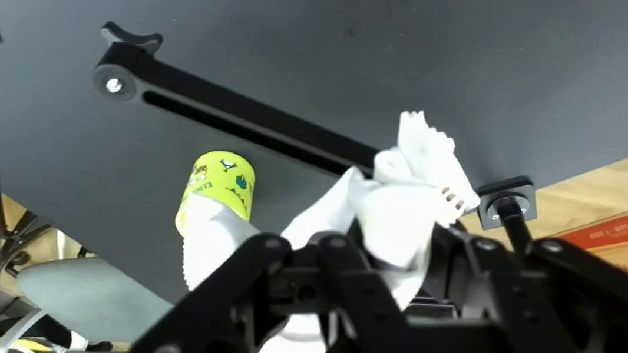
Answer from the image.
I need to know: is the white cloth @ (397, 216) nearer the camera than the yellow-green mug @ (222, 179) is? (Y/N)
Y
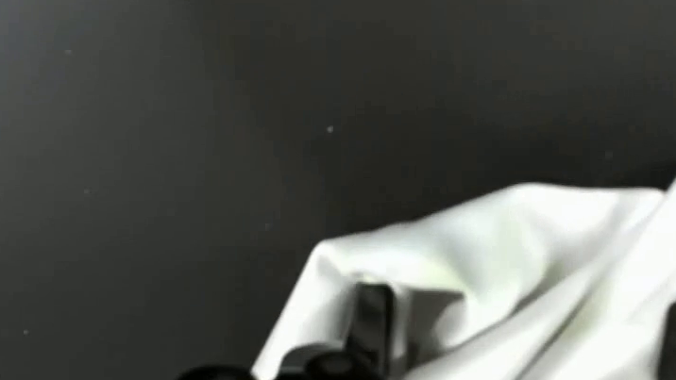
I need to know: is the spot at pixel (97, 260) nearer the camera than the spot at pixel (397, 21) is? (Y/N)
N
